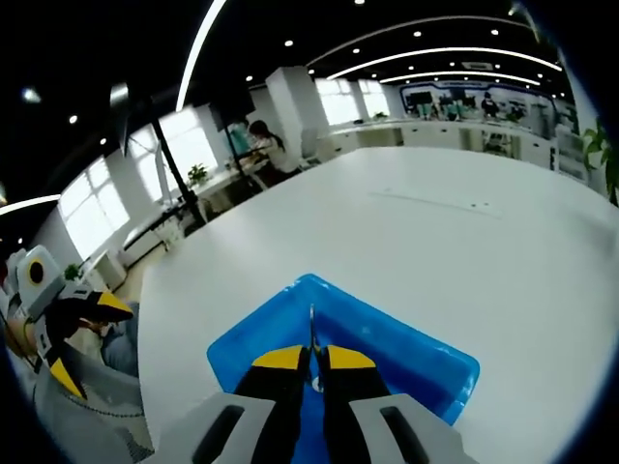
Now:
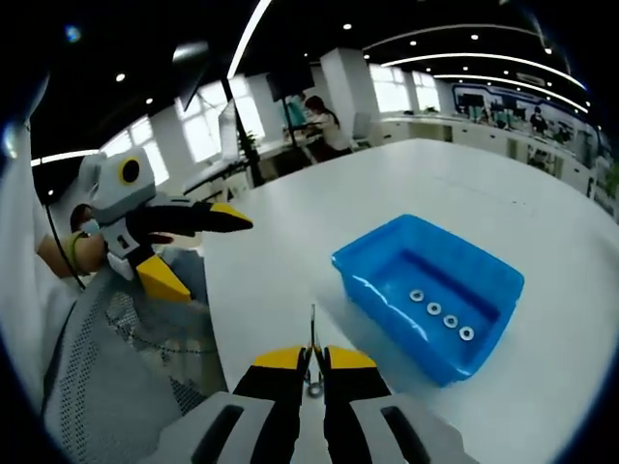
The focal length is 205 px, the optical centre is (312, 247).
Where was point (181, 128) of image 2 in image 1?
[136, 167]
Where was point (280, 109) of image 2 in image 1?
[224, 139]
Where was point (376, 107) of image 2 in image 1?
[325, 121]
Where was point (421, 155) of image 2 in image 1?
[362, 167]
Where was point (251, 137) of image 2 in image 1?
[203, 170]
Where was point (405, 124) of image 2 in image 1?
[354, 134]
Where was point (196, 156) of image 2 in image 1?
[153, 194]
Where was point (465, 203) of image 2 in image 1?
[410, 222]
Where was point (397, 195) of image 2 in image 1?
[325, 228]
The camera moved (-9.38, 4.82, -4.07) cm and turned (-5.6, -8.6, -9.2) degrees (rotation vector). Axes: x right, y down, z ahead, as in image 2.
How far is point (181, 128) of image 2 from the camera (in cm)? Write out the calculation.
Same point in image 1: (136, 167)
Lens distortion: too large to triangulate
Estimated depth ≈ 288.9 cm
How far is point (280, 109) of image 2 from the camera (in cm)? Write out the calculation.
Same point in image 1: (224, 139)
Lens distortion: too large to triangulate
Estimated depth ≈ 163.7 cm
